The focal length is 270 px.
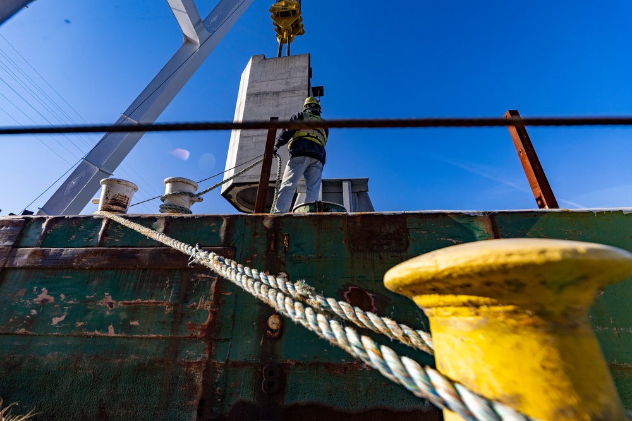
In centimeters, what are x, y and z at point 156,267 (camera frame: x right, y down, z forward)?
(-146, 53, 249)

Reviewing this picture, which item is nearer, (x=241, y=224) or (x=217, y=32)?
(x=241, y=224)

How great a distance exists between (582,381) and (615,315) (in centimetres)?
234

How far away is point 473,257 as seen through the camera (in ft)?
1.84

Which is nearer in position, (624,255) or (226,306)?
(624,255)

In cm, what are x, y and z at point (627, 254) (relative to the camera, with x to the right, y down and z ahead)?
(65, 9, 57)

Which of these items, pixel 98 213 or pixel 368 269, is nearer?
pixel 368 269

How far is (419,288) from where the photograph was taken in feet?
2.24

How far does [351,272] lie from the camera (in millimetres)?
2344

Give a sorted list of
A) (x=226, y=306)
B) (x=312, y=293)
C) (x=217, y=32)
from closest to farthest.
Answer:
(x=312, y=293)
(x=226, y=306)
(x=217, y=32)

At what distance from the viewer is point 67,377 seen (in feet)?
7.22

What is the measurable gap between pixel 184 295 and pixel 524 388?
243cm

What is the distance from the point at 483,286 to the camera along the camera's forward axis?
0.59 m

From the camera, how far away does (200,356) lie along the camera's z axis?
215cm

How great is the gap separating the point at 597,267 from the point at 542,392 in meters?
0.27

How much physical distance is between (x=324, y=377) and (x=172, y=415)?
1.16 m

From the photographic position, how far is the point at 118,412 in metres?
2.06

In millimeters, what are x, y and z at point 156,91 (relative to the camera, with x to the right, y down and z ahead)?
(-4788, -3565, 8133)

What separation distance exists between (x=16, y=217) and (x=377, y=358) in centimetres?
415

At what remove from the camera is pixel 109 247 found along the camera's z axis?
264cm

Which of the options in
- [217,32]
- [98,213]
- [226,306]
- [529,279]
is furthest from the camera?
[217,32]

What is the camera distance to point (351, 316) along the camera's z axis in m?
1.19

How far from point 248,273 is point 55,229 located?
255 cm
